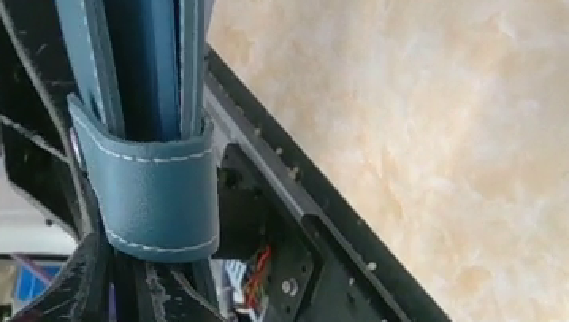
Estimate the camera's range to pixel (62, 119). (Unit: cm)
17.8 cm, roughly.
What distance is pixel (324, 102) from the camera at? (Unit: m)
Its depth is about 0.551 m.
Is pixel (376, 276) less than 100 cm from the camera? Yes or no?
Yes
